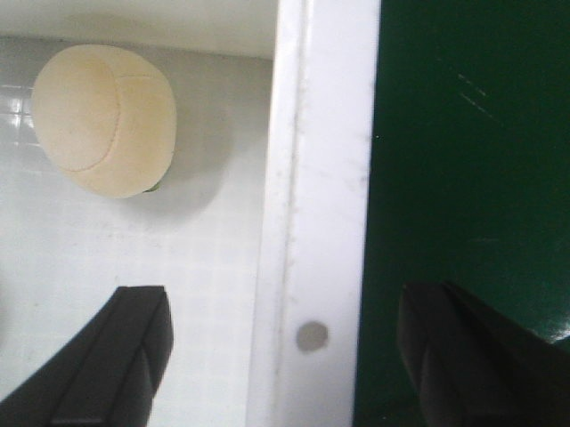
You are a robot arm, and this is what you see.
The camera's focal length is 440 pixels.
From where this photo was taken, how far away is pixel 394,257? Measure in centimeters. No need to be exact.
About 27 centimeters
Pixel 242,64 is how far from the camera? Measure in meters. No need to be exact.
About 0.27 meters
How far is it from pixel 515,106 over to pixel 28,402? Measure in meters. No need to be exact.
About 0.27 meters
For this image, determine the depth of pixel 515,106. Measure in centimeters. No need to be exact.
About 26 centimeters
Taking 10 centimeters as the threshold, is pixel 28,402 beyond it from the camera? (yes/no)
No
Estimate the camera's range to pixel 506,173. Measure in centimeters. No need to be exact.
About 27 centimeters
